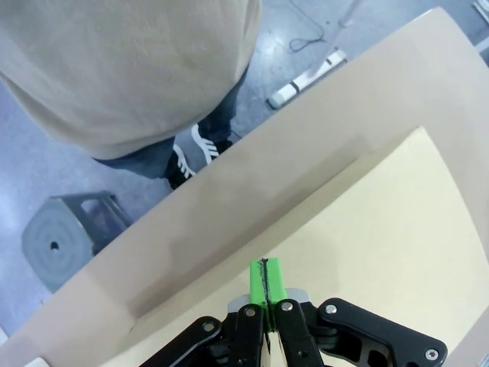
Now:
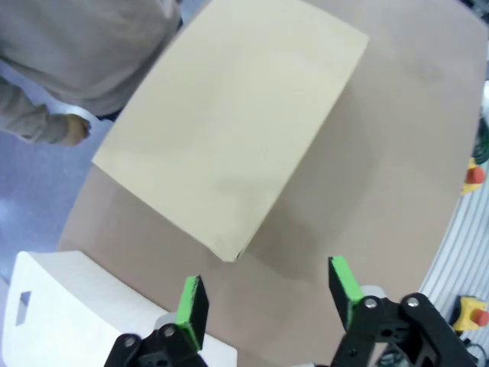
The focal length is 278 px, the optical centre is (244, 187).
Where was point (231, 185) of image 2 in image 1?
out of view
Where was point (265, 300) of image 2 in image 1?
out of view
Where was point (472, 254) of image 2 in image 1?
out of view
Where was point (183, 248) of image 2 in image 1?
out of view
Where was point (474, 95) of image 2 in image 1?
out of view
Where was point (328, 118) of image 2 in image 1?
hidden
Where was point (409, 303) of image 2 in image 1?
on the gripper
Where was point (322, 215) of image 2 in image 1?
out of view
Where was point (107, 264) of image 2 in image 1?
out of view
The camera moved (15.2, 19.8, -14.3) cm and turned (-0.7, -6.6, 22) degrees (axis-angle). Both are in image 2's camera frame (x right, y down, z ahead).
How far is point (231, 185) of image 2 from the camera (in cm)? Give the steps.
Same point in image 1: out of view, so can't triangulate
Depth by eye ≈ 29.9 cm
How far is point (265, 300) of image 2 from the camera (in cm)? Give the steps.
Same point in image 1: out of view, so can't triangulate
Depth by eye ≈ 40.5 cm
